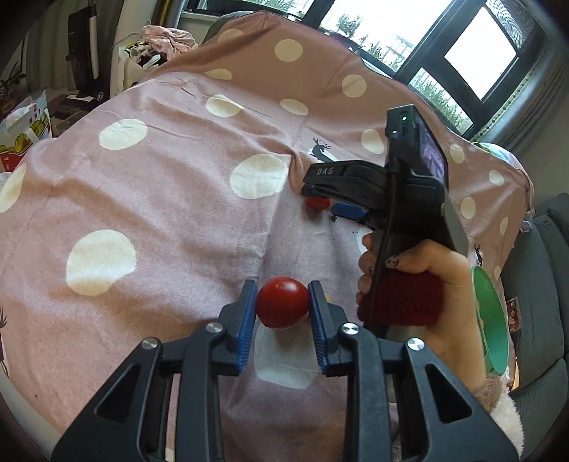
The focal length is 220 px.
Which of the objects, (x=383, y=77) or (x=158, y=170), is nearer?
(x=158, y=170)

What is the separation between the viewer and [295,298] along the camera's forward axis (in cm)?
10.8

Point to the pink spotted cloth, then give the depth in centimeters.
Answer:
(160, 199), 18.5 centimeters

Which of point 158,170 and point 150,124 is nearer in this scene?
point 158,170

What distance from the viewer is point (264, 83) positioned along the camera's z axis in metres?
0.426

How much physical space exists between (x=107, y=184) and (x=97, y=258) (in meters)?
0.080

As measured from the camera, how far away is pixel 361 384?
4.9 centimetres

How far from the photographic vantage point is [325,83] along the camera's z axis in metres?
0.440

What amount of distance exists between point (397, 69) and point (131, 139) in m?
1.310

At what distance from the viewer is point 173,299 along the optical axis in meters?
0.127

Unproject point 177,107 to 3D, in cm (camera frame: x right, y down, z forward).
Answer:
(-16.4, -19.0, 26.3)

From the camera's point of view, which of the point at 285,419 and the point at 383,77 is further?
the point at 383,77

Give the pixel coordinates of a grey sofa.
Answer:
(541, 284)

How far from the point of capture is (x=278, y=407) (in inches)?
4.34

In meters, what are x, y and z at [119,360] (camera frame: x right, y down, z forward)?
(-0.115, 0.089, 0.098)

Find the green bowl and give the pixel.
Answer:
[493, 316]

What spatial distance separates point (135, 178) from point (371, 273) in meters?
0.235

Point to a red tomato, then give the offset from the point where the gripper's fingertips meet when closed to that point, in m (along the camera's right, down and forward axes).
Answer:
(283, 302), offset (-0.001, 0.001, -0.024)

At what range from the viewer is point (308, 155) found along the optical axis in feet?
0.896

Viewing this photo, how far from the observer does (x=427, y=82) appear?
2.778ft

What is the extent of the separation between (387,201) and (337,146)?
12.64 inches
